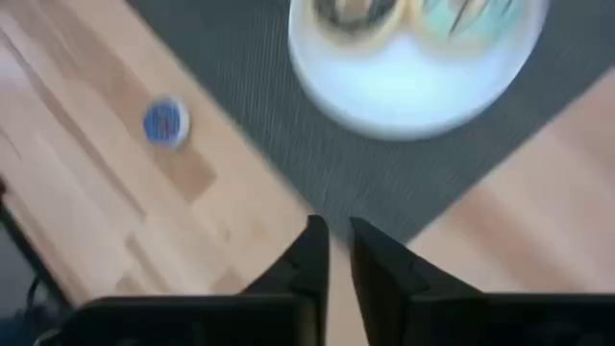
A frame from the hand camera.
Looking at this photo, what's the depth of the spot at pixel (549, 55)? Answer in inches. 9.9 in, roughly.
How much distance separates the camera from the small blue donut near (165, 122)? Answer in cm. The camera is 31.0 cm from the small blue donut near (165, 122).
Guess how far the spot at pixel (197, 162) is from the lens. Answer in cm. About 32.0 cm from the camera.
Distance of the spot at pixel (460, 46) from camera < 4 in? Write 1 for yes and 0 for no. 0
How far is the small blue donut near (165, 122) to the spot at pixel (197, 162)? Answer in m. Roughly 0.050 m in a straight line.
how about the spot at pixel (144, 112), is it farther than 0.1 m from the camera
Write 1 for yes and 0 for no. 1
